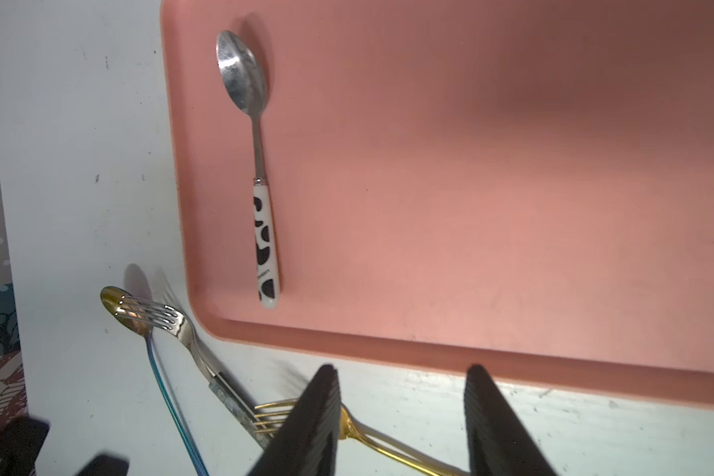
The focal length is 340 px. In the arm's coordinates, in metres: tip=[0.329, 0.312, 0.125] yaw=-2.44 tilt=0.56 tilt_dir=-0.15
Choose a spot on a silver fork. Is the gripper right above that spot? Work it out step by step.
Silver fork: at (155, 313)
Where the gripper would land: (474, 274)
Gap right in the image ≈ -0.281 m
Gap up in the image ≈ -0.064 m
Image right, in the arm's axes = (cos(yaw), sin(yaw)) = (cos(-2.44), sin(-2.44)) = (-0.764, -0.645)
Image up, in the arm's axes = (-sin(yaw), cos(yaw)) = (0.645, -0.764)
Move = gap right × image right + gap up × image up = -0.281 × (-0.764, -0.645) + (-0.064) × (0.645, -0.764) = (0.173, 0.230) m
Target = tip + move = (0.329, 0.312) + (0.173, 0.230) = (0.502, 0.542) m
Distance to move = √(0.173² + 0.230²) = 0.288 m
Lined up (within 0.02 m)? 0.288 ≥ 0.02, so no
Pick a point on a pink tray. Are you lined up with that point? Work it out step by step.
Pink tray: at (557, 114)
Where the gripper would land: (474, 274)
Gap right in the image ≈ 0.042 m
Gap up in the image ≈ 0.084 m
Image right, in the arm's axes = (cos(yaw), sin(yaw)) = (cos(-2.44), sin(-2.44)) = (-0.764, -0.645)
Image up, in the arm's axes = (-sin(yaw), cos(yaw)) = (0.645, -0.764)
Move = gap right × image right + gap up × image up = 0.042 × (-0.764, -0.645) + 0.084 × (0.645, -0.764) = (0.022, -0.091) m
Target = tip + move = (0.329, 0.312) + (0.022, -0.091) = (0.351, 0.221) m
Distance to move = √(0.022² + (-0.091)²) = 0.094 m
Lined up (within 0.02 m)? 0.094 ≥ 0.02, so no
